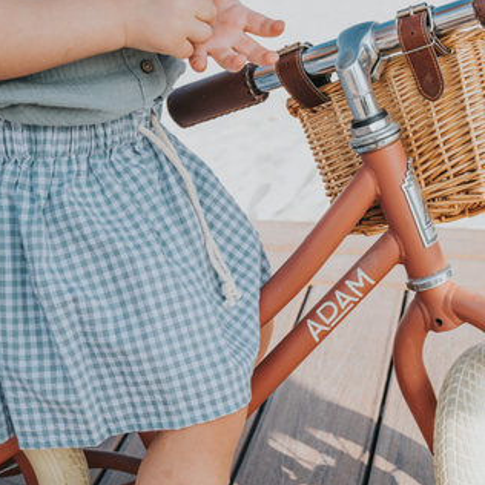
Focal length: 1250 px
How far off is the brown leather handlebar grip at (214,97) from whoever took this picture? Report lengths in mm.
1209 millimetres
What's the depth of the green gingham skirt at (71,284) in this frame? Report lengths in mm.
1117 millimetres
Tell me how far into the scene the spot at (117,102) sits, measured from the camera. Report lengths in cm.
112 centimetres
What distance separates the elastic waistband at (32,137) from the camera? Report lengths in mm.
1125 millimetres
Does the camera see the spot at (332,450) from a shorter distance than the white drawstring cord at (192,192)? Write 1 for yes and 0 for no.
0
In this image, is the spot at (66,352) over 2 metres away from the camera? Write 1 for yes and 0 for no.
0
